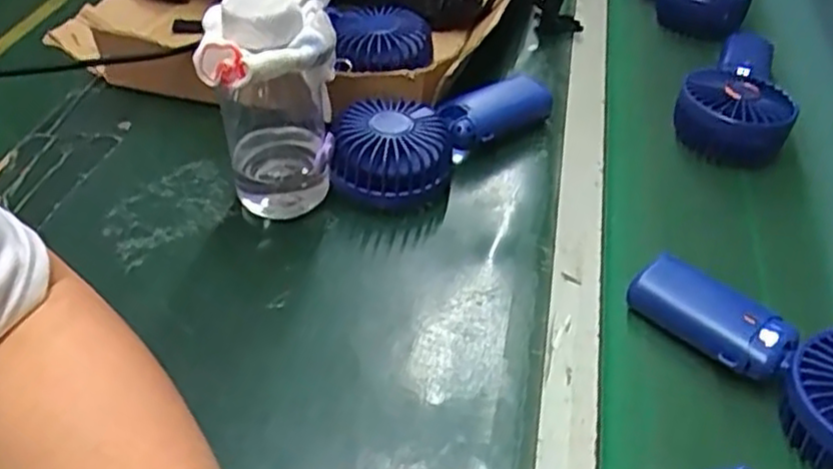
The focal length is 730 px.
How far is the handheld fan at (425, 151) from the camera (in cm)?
54.5
